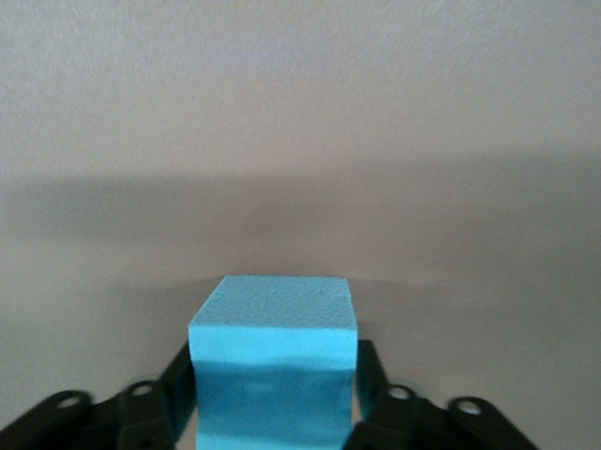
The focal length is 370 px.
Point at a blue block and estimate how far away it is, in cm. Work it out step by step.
Pixel: (274, 337)
Edge pixels: (192, 362), (355, 362)
Size in the image = 355 - 192 = 163 px
Actual size: about 5.4 cm
Distance = focal length * actual size / size in the image = 370 * 5.4 / 163 = 12.3 cm
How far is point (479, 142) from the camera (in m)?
0.154
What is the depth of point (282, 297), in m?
0.144
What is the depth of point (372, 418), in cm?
9.4
